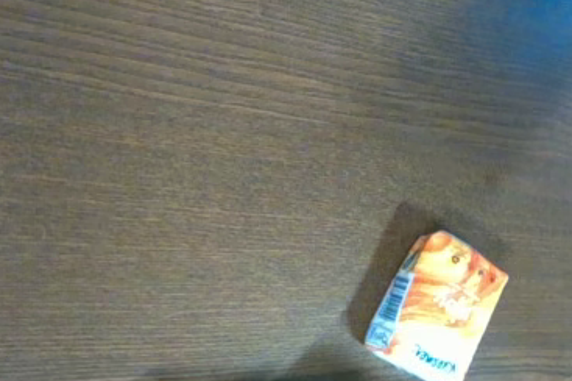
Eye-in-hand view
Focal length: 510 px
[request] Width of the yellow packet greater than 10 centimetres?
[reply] No
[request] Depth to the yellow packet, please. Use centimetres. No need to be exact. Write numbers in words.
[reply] Twenty-seven centimetres
